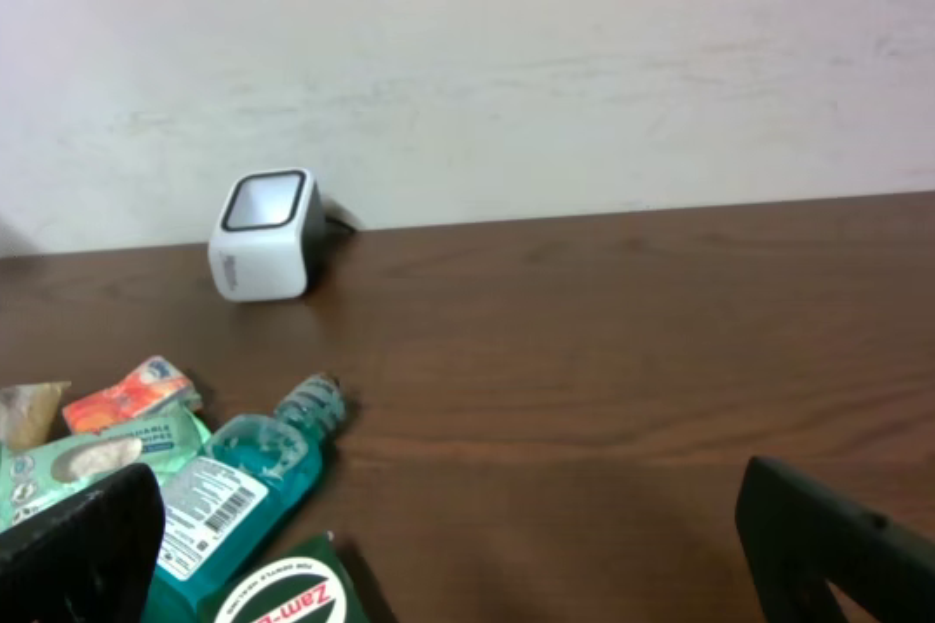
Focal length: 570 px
**Question:** Straight-line distance, gripper fingertips to the teal bottle?
**Answer:** approximately 0.211 m

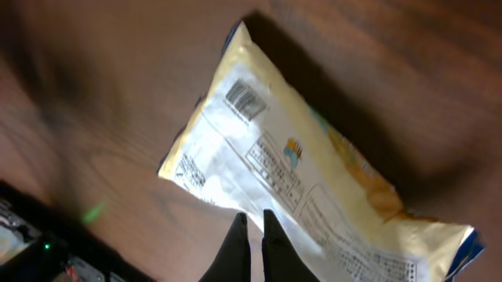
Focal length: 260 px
**Question:** Straight-line distance, gripper fingertips to the white printed packet?
**Answer:** approximately 0.049 m

